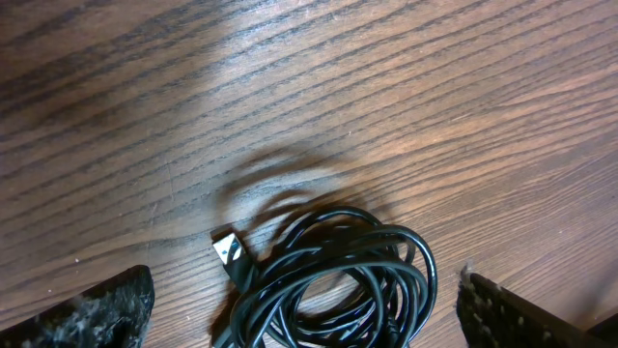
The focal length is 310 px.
- To crop this photo so the silver-tipped plug at (229, 253) is cut out but the coil at (333, 284) stays in, which side should be trimmed: left or right?
- Left
- If the silver-tipped plug at (229, 253) got shoved toward the coil at (333, 284), would it move to the right from the camera's view?
- Yes
